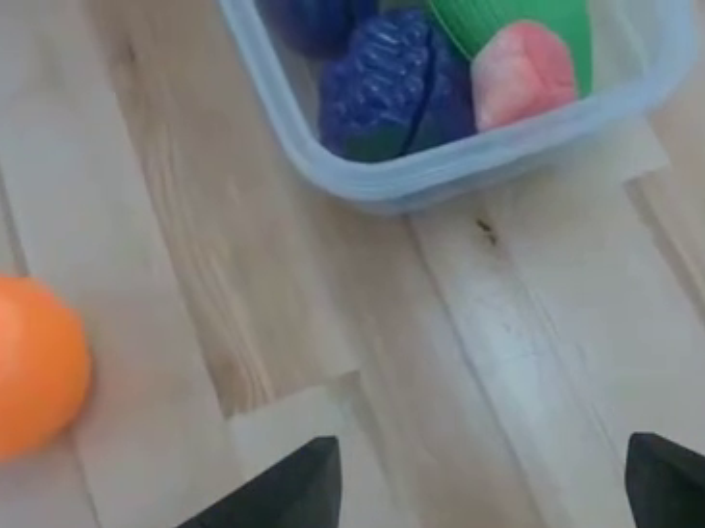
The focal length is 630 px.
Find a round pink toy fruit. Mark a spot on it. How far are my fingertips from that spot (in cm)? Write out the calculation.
Where the fingertips would meet: pixel (487, 460), depth: about 10.9 cm
Round pink toy fruit: pixel (524, 83), depth: about 16.6 cm
Ahead = object depth - fingertip depth = 16.6 - 10.9 = 5.7 cm
Right of the fingertips: about 1.6 cm
Down from the fingertips: about -9.0 cm
Total distance = sqrt(ahead^2 + right^2 + down^2) = sqrt(5.7^2 + 1.6^2 + (-9.0)^2) = 10.8 cm
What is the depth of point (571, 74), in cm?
17.3
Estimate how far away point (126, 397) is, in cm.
19.3
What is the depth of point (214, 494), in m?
0.187
